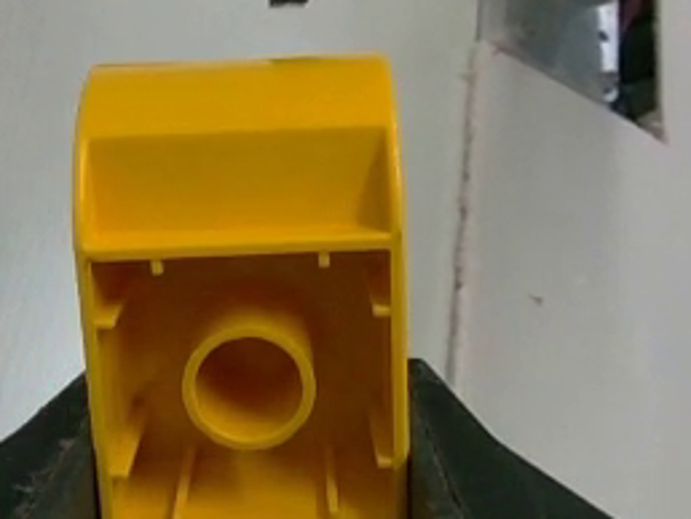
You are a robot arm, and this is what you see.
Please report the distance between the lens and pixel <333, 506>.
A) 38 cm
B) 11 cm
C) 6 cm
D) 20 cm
B)
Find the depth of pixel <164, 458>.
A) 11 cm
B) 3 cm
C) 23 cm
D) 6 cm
A)
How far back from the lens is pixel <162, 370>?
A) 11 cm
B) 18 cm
A)
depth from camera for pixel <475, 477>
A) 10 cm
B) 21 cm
A)
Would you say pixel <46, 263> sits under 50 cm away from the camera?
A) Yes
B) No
A)
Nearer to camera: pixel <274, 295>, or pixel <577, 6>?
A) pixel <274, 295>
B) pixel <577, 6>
A)
